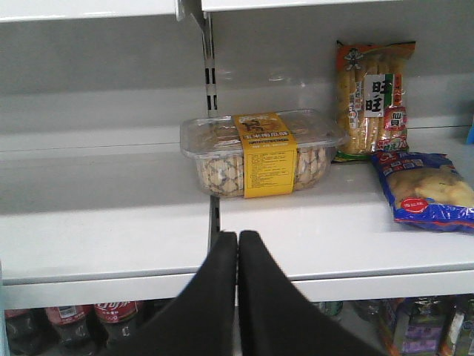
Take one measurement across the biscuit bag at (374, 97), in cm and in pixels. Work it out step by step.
Actual size ≈ 17.8 cm
Opposite edges: (374, 151), (375, 45)
Apparent size = sqrt((375 - 374)^2 + (151 - 45)^2) = 106 px
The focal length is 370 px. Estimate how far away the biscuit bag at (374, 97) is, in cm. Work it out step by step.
Distance from the camera = focal length * actual size / apparent size = 370 * 17.8 / 106 = 62.1 cm
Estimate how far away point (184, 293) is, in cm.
8.0
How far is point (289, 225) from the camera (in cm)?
48.4
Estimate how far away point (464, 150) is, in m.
0.664
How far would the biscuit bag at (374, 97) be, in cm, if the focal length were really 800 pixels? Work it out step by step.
Distance from the camera = focal length * actual size / apparent size = 800 * 17.8 / 106 = 134.3 cm
